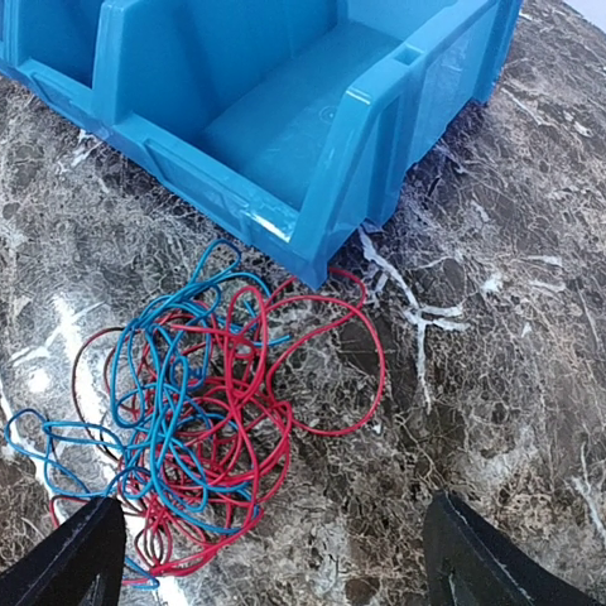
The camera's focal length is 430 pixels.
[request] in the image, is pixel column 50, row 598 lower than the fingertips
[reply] yes
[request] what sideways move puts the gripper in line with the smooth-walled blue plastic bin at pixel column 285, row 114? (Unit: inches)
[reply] right 0.3 inches
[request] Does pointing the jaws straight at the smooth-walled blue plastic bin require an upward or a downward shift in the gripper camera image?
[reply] up
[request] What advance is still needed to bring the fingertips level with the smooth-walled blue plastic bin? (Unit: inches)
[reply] 9.2 inches
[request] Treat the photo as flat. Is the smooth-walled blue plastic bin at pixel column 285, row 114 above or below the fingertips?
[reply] above
